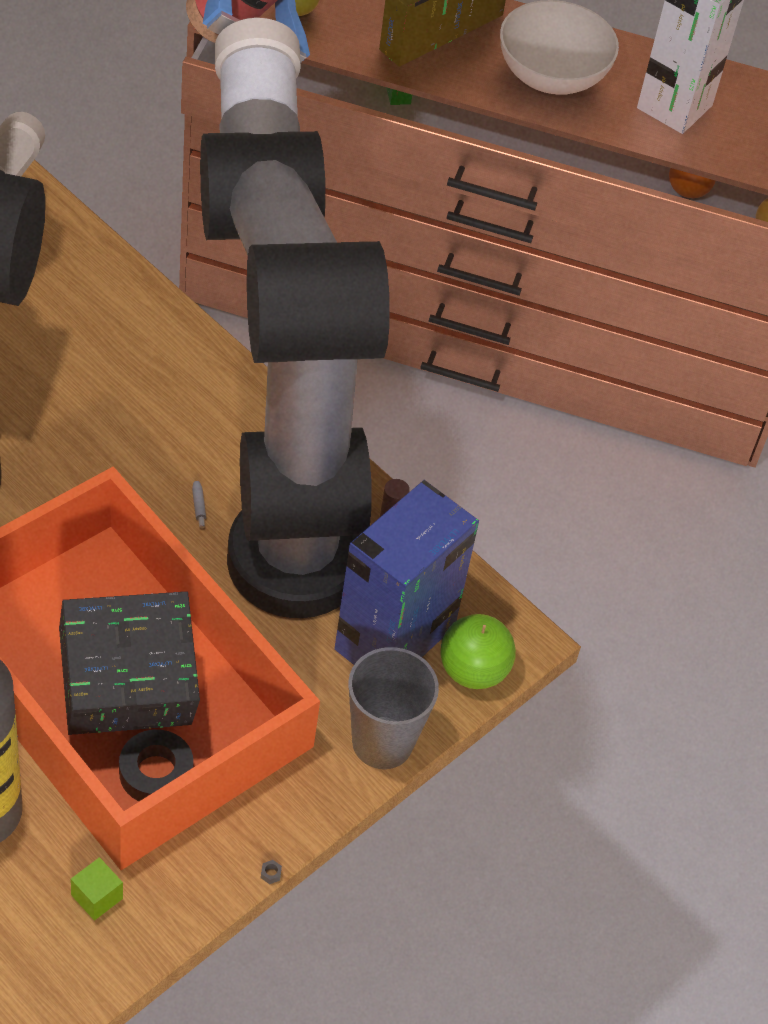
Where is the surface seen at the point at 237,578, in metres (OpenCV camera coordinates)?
(-0.131, 0.059, 1.872)

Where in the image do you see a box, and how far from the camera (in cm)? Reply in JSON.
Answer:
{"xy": [128, 662], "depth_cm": 170.8}

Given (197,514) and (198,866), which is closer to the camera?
(198,866)

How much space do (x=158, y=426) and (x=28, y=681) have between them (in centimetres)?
30.8

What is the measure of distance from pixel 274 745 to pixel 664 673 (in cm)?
113.3

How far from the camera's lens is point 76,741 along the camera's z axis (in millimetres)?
1775

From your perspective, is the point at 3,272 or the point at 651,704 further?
the point at 651,704

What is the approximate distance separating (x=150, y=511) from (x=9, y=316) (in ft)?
1.09

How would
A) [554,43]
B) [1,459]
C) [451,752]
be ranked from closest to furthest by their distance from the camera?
[451,752] < [1,459] < [554,43]

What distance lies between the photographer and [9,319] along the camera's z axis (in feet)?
6.74

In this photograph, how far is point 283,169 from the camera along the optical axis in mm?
1831

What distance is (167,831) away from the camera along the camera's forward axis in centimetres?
171.8

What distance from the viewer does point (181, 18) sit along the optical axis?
346.1cm

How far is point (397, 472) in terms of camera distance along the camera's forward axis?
293.3 cm

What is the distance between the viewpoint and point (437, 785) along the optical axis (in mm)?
2638

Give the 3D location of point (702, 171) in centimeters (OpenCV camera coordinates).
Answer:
(39.8, -42.6, 261.8)

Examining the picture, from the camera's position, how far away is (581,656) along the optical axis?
9.114 ft

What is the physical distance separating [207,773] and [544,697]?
110.1 centimetres
